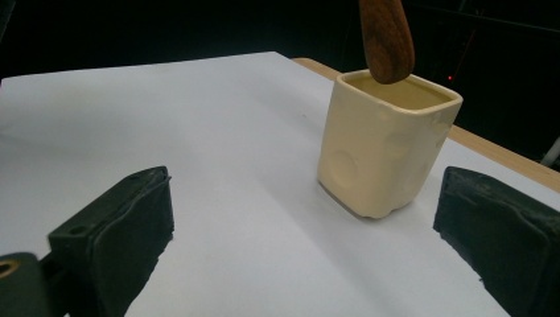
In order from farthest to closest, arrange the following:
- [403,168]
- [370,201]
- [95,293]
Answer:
[370,201]
[403,168]
[95,293]

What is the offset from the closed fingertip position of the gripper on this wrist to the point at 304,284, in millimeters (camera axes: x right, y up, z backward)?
(9, -82, -89)

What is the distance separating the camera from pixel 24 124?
33.6 centimetres

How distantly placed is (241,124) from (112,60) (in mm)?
514

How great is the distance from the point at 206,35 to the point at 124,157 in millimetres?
626

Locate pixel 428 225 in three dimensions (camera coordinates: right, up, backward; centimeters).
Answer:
(13.5, -6.1, -25.9)

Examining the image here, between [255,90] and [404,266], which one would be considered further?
[255,90]

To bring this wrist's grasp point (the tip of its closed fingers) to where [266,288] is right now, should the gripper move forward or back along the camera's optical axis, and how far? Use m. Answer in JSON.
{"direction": "forward", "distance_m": 0.084}

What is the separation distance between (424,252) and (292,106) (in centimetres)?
27.9

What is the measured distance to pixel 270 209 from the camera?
0.259m

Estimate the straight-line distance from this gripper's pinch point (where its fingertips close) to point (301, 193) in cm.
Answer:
17.1

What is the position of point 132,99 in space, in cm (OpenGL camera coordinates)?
(-21.2, 8.5, -41.3)

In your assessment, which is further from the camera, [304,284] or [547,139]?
[547,139]

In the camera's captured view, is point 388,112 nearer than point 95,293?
No

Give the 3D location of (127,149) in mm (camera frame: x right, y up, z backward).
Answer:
(-167, 9, -315)

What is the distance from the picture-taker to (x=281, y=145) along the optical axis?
1.142 ft

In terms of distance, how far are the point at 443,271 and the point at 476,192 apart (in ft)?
0.607

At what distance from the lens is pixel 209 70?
0.537 m

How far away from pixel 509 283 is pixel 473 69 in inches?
72.11

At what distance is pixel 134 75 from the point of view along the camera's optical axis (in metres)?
0.485

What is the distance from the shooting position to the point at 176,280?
0.644ft

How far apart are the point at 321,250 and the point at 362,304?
4.9 centimetres

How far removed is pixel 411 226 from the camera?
255 mm

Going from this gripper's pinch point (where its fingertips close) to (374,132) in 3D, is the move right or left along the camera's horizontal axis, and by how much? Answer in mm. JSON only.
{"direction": "right", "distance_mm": 61}

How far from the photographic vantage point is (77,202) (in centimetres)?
24.6

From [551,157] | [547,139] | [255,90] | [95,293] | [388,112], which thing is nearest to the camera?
[95,293]

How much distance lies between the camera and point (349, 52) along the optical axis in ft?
4.453
